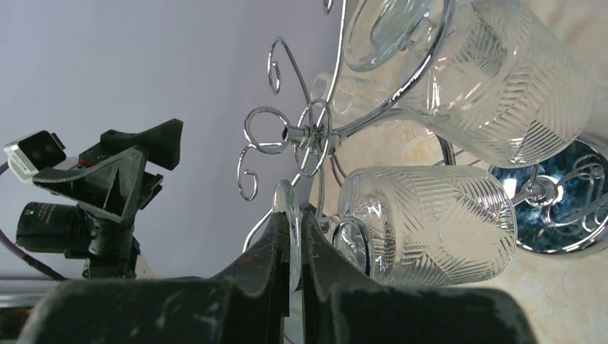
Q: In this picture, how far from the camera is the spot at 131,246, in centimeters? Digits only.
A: 44.5
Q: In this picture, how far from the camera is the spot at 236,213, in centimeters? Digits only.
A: 89.2
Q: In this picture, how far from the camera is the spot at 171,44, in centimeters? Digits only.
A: 71.9
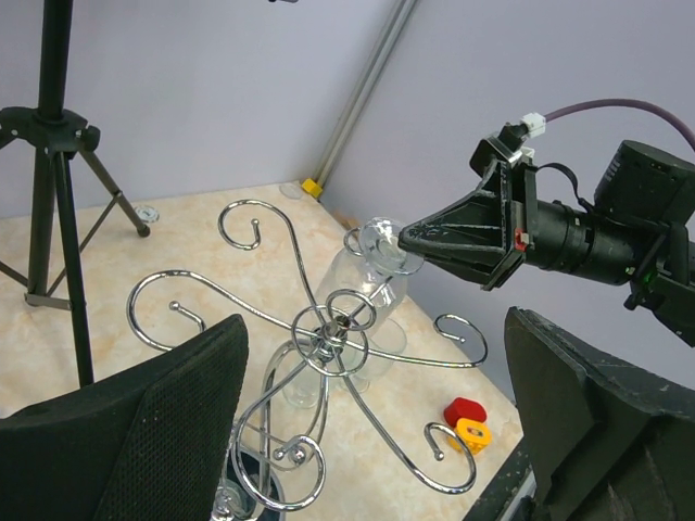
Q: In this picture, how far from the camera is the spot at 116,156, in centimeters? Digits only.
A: 72.9
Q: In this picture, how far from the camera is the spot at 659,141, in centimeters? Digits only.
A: 65.7
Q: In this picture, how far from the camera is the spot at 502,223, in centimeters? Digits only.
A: 36.6
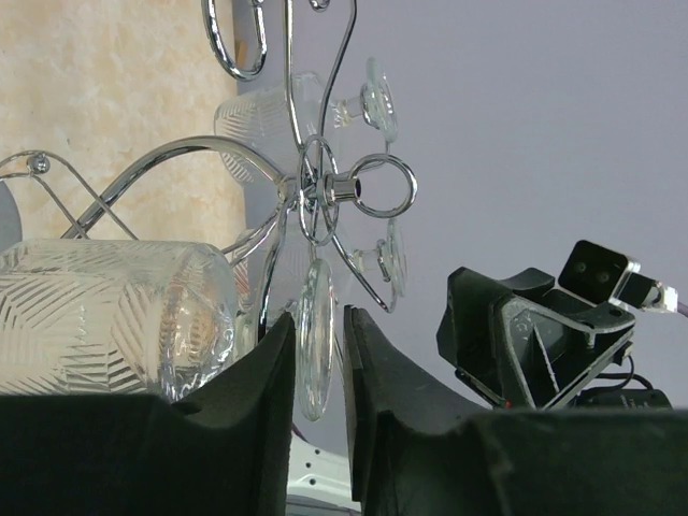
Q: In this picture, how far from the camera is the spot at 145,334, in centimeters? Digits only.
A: 14.8
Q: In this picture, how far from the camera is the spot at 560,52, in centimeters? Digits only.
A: 73.2
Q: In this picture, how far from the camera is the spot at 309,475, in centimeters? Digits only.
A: 55.0
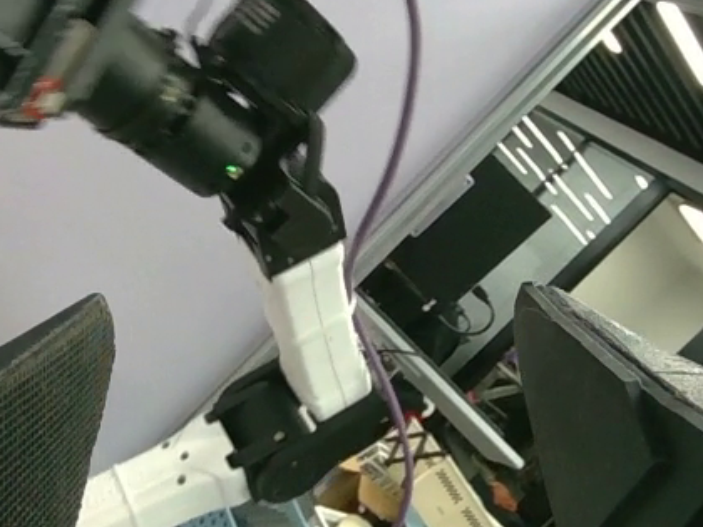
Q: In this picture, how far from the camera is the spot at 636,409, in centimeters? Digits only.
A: 9.5
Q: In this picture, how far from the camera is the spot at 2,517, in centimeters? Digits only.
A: 9.3
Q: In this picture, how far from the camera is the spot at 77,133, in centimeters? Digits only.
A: 70.8
